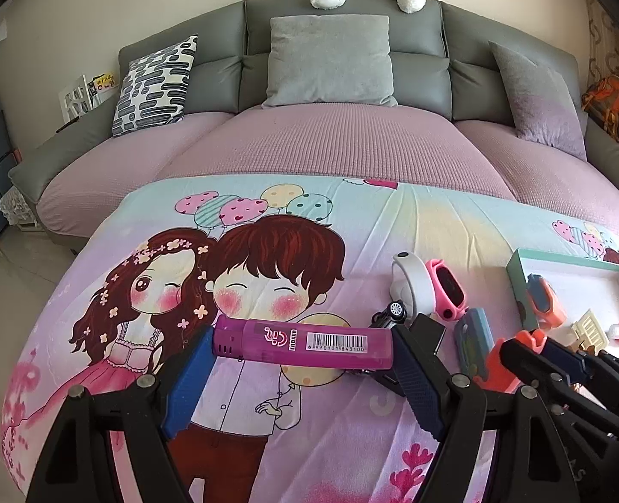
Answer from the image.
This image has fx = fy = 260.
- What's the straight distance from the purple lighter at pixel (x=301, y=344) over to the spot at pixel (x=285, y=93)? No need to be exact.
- Approximately 76cm
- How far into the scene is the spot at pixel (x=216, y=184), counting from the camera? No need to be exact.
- Approximately 39cm
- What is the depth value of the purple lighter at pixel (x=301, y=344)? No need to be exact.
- Approximately 10cm
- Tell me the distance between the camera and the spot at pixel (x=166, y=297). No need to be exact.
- Approximately 23cm
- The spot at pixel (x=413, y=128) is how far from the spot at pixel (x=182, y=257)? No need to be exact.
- Approximately 56cm
